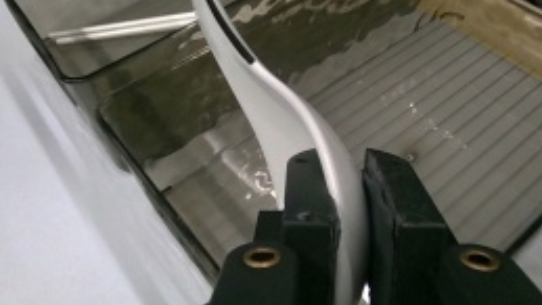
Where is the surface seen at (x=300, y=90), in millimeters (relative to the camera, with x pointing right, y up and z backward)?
(19, 39, -290)

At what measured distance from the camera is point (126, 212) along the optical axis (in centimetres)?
25.3

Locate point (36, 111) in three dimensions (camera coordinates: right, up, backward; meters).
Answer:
(-0.152, 0.027, -0.306)

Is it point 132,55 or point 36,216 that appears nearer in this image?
point 132,55

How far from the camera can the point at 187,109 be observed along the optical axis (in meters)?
0.255

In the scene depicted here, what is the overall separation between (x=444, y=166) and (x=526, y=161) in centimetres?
4.6

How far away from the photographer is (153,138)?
0.831 feet

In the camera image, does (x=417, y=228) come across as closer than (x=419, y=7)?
Yes

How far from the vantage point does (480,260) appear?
0.217 feet

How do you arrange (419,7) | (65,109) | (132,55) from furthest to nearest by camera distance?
(419,7), (65,109), (132,55)

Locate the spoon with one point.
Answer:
(275,99)

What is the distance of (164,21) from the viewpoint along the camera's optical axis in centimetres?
34.3

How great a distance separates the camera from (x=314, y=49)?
286 millimetres

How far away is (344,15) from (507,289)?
0.245 meters

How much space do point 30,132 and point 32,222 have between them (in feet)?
0.224

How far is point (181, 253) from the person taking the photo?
234mm

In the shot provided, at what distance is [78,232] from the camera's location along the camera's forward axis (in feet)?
0.814

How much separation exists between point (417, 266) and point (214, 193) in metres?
0.191
